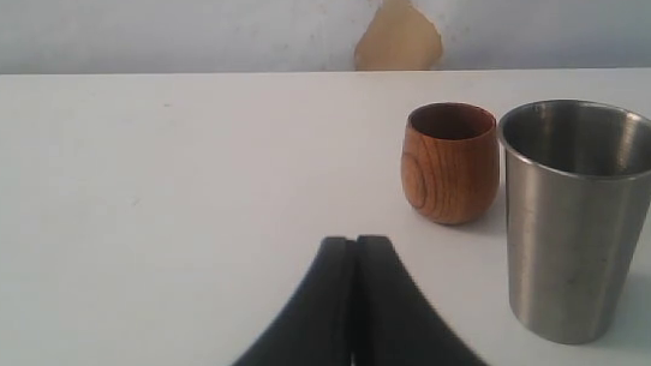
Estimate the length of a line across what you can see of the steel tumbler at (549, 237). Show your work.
Physical span ~ 13.7 cm
Endpoints: (518, 319), (600, 103)
Apparent span = sqrt((600 - 518)**2 + (319 - 103)**2) = 231 px
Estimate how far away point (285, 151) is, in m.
0.55
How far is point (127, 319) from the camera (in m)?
0.37
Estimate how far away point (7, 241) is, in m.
0.44
